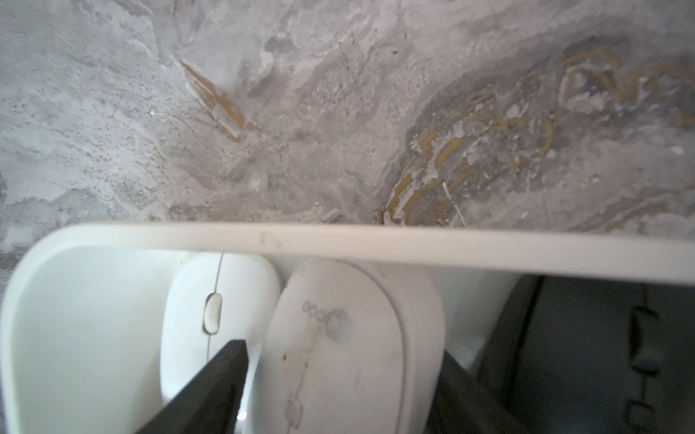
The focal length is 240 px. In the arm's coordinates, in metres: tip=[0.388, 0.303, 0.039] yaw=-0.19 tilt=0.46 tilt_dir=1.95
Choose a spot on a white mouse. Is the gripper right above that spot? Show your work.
White mouse: pixel (223, 296)
Spot straight below the gripper: (335, 352)
Offset right in the image ~ -0.050 m
Offset up in the image ~ 0.016 m
Image right, in the arm's axes = (cos(yaw), sin(yaw)) = (cos(-0.19), sin(-0.19)) = (0.982, -0.189)
Image up, in the arm's axes = (-sin(yaw), cos(yaw)) = (0.189, 0.982)
Move = offset right * image right + offset up * image up = -0.050 * (0.982, -0.189) + 0.016 * (0.189, 0.982) = (-0.046, 0.025) m
Target = tip + move = (0.388, 0.303) + (-0.046, 0.025) = (0.342, 0.328) m
Length of the move = sqrt((-0.046)**2 + 0.025**2) = 0.052 m
Lined up (within 0.02 m)? 0.052 >= 0.02, so no
